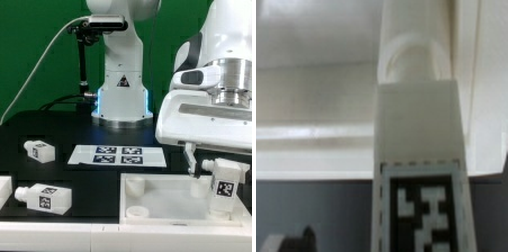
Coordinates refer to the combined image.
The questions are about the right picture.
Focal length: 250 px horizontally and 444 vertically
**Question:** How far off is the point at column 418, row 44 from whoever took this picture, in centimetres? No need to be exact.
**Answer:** About 11 centimetres from the camera.

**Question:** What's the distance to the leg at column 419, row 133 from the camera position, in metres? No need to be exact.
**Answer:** Estimated at 0.09 metres.

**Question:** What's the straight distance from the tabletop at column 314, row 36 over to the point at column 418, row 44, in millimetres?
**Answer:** About 69 millimetres.

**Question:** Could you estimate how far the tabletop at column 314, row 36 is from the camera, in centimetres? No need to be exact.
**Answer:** It's roughly 15 centimetres from the lens.

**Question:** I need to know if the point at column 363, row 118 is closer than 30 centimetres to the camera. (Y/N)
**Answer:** Y

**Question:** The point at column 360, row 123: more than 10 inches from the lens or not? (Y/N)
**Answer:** N

